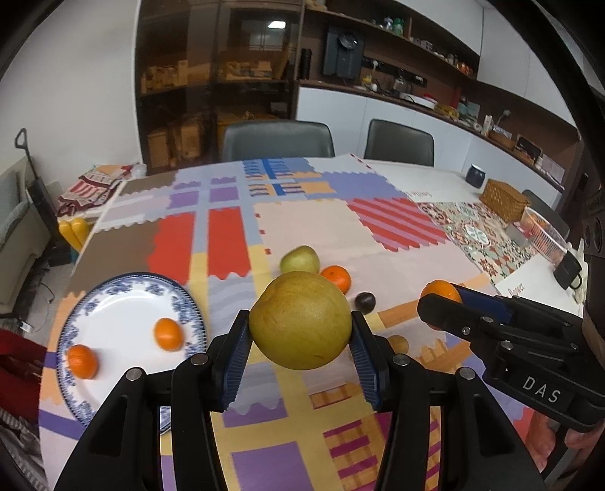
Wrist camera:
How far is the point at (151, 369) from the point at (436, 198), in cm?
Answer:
74.9
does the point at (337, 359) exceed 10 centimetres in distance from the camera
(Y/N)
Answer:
Y
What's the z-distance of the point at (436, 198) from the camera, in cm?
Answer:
59.0
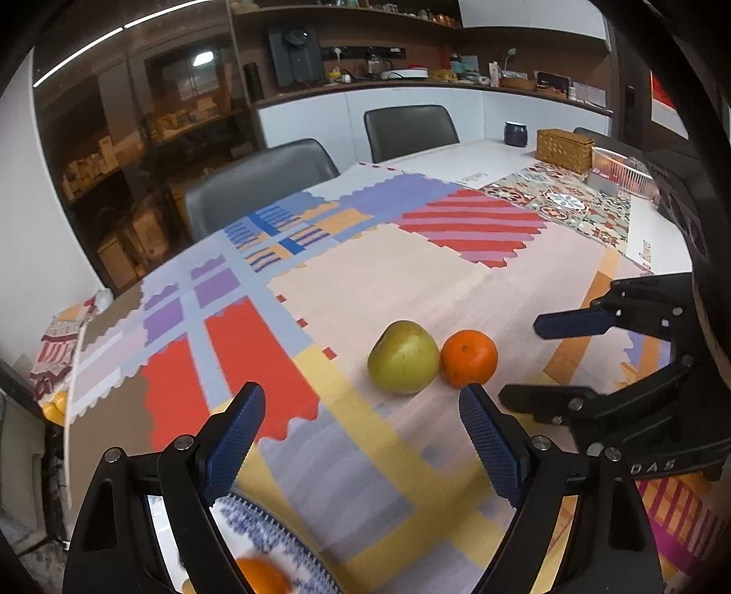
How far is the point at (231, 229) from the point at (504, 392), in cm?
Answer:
51.2
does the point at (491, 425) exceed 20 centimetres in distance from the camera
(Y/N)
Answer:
N
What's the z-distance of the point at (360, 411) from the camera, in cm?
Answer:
19.2
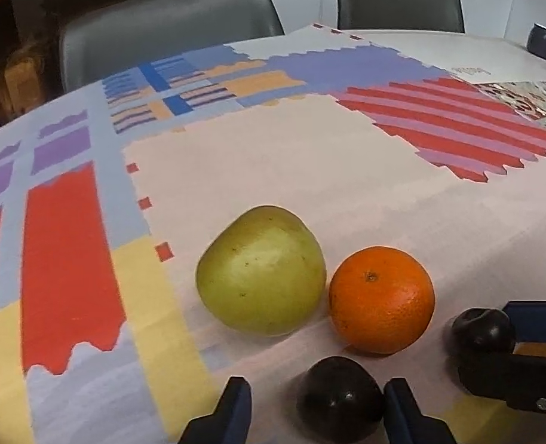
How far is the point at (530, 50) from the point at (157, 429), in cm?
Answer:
106.2
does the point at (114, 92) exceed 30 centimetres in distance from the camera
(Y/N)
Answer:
Y
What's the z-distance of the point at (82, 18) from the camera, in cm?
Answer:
46.4
